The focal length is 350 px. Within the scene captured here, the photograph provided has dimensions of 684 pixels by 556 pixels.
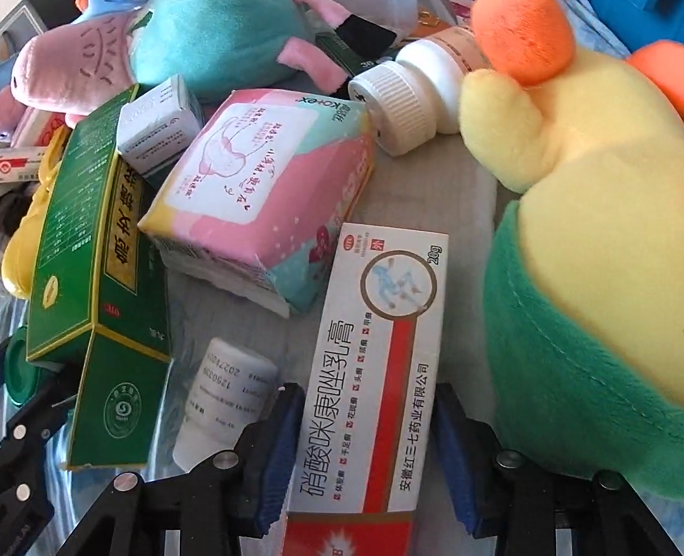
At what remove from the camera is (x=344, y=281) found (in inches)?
4.61

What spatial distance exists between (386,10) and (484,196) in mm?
150

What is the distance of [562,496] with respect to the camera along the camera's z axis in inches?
2.13

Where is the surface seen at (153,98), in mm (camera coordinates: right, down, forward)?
(-102, -96, 150)

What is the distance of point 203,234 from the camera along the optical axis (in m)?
0.122

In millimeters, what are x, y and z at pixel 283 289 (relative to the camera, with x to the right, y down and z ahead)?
(-21, 4, 126)

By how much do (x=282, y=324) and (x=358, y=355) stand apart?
0.050m

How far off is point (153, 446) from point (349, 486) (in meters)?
0.102

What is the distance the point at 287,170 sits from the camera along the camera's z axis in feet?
0.422

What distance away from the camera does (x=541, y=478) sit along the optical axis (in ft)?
0.189

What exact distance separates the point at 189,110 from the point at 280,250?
0.096 meters

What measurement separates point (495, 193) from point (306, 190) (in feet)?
0.292

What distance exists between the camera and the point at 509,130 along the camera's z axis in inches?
3.36

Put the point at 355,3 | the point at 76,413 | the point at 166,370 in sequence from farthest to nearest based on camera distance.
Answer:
the point at 355,3 > the point at 166,370 > the point at 76,413

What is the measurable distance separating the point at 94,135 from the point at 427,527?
25.5 centimetres

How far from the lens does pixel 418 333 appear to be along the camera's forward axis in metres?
0.106

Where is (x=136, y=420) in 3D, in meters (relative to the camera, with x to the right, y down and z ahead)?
(-0.088, 0.058, 0.122)

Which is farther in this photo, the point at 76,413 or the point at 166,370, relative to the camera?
the point at 166,370

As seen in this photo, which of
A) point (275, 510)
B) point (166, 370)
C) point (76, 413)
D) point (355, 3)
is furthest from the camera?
point (355, 3)

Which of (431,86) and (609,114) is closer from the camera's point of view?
(609,114)

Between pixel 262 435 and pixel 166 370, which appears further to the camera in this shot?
pixel 166 370

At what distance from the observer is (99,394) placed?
0.102 m

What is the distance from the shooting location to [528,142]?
0.281ft
